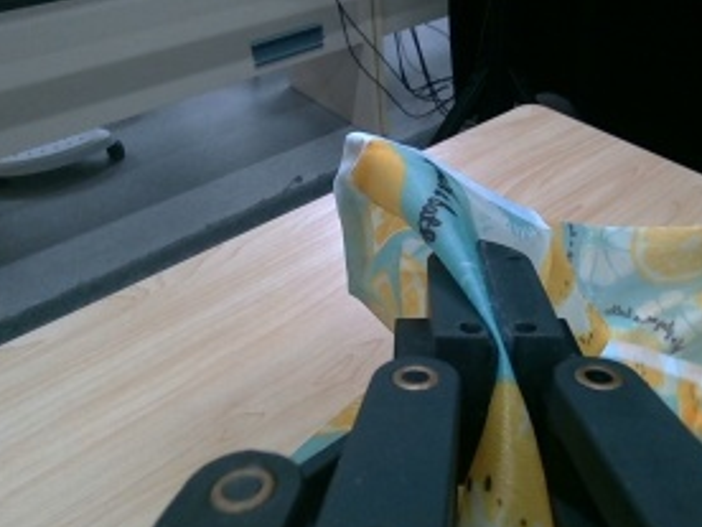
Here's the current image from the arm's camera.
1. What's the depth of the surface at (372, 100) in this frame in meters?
1.72 m
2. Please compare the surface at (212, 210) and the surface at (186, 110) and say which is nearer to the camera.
the surface at (212, 210)
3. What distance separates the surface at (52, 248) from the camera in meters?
1.52 m
